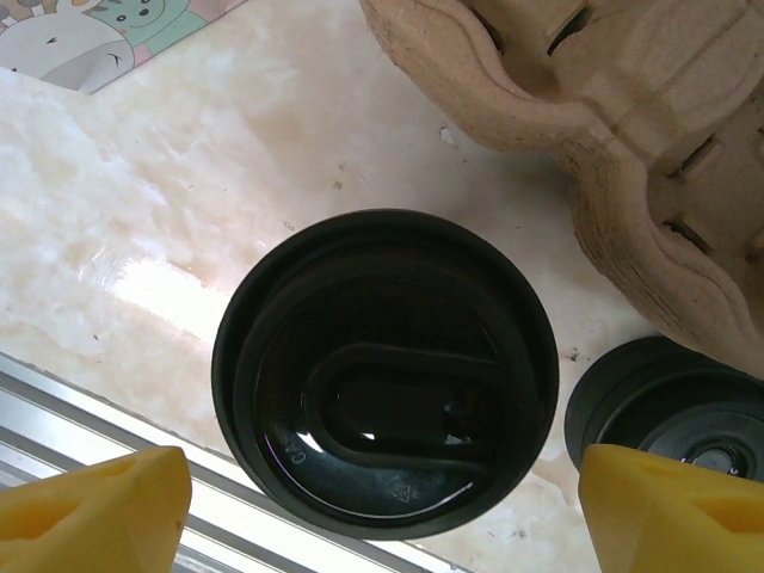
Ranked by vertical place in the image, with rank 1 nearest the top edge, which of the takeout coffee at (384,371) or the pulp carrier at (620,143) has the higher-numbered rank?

the takeout coffee

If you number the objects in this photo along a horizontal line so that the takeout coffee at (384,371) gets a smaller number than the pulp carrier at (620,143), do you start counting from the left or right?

left

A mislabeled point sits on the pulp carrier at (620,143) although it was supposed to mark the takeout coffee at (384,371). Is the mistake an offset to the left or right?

right

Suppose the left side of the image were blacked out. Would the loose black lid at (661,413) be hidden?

no

